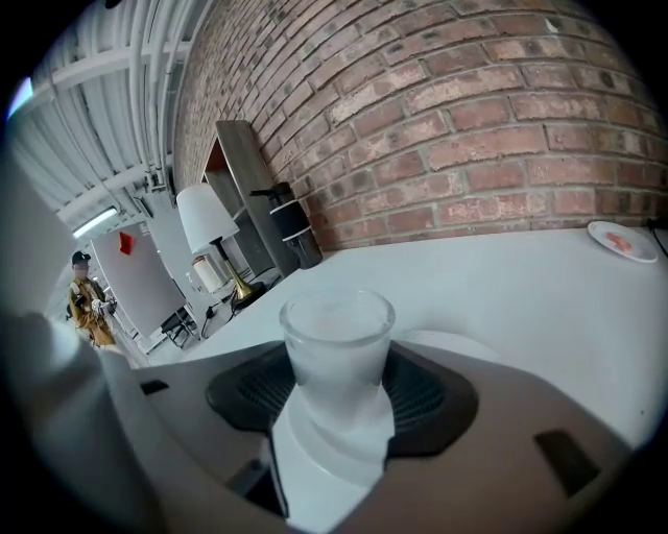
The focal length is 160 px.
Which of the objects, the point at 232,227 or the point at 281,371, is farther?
the point at 232,227

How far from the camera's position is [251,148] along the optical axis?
43.5 centimetres

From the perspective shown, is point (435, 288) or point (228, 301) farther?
point (228, 301)

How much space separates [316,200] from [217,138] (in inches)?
16.14

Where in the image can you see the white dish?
[336, 454]

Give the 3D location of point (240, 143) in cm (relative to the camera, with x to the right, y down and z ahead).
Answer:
(-31.9, -40.8, 40.4)

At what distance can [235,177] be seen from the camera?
40.0 centimetres

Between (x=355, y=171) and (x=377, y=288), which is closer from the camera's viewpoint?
(x=377, y=288)

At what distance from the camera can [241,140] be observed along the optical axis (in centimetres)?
40.6

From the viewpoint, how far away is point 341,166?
1.145ft

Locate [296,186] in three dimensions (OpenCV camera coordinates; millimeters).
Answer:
(-122, -250, 462)

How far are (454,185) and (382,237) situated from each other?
0.201 metres

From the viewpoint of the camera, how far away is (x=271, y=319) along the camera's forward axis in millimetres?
276

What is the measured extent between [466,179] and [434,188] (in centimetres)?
6.2

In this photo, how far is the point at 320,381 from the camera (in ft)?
0.223

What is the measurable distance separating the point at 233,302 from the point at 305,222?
325 mm

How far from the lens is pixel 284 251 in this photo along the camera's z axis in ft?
1.738

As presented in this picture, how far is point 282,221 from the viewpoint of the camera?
39.1 centimetres
